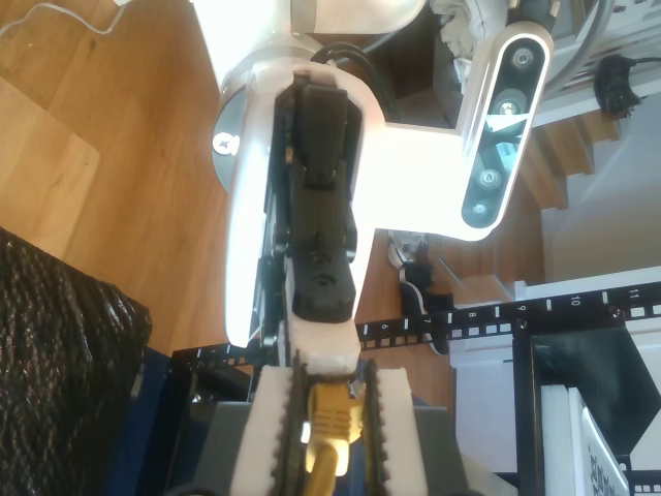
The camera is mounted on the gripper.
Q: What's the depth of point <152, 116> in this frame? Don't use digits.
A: seven feet
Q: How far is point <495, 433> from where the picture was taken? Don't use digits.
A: nine feet
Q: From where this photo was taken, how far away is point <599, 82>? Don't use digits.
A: thirteen feet
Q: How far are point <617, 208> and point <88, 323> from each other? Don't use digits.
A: thirteen feet
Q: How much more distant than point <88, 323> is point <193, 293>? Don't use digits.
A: five feet
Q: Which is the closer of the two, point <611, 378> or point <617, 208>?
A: point <611, 378>
